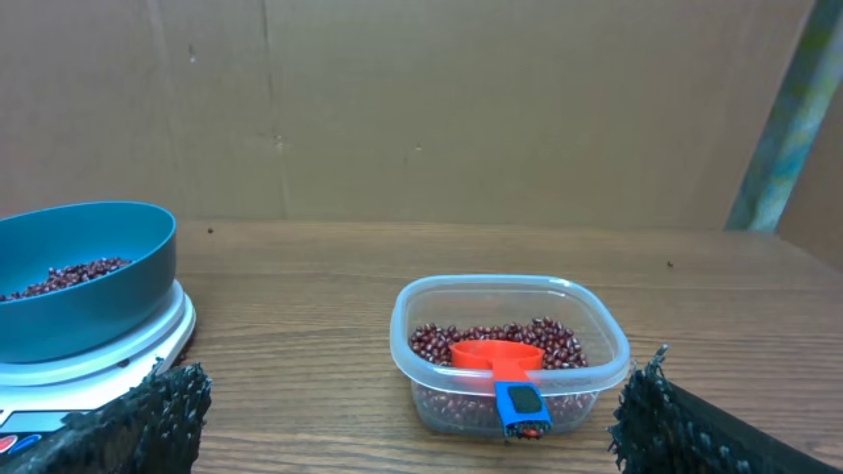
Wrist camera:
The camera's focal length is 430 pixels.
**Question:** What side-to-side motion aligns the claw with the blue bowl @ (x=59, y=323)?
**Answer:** Left by 9.3 inches.

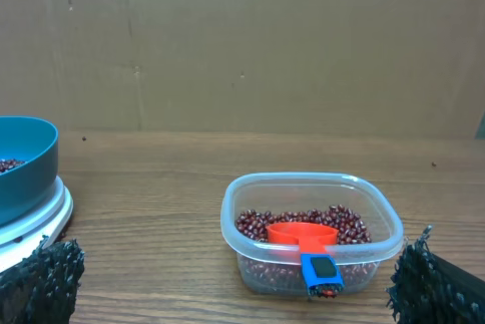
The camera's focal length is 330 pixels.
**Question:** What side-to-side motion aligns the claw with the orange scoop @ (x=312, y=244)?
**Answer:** Right by 2.2 inches.

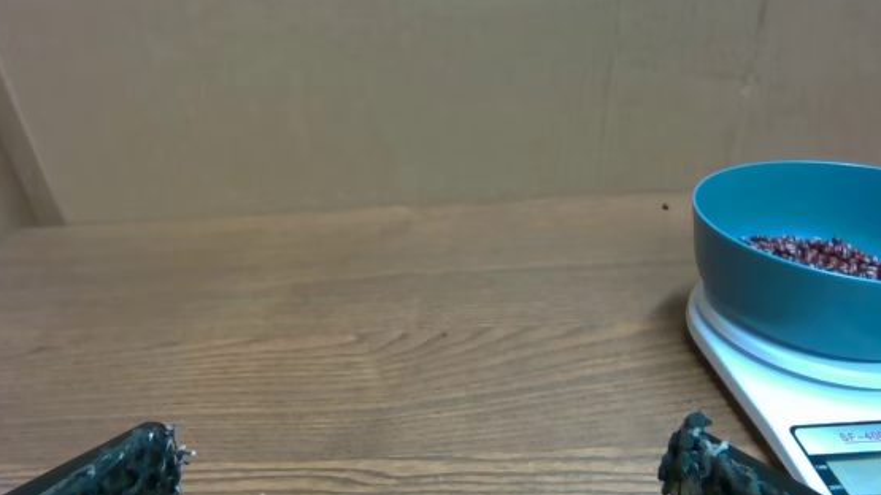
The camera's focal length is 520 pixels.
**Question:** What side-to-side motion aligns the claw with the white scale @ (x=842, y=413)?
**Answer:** Right by 8.6 inches.

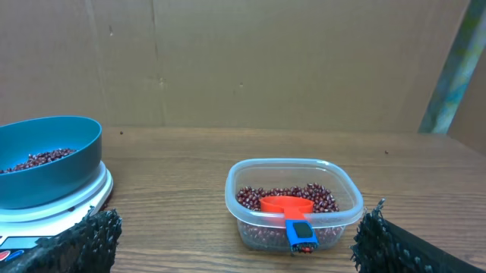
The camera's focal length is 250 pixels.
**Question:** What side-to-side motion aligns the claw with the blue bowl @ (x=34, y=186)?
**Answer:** Left by 9.3 inches.

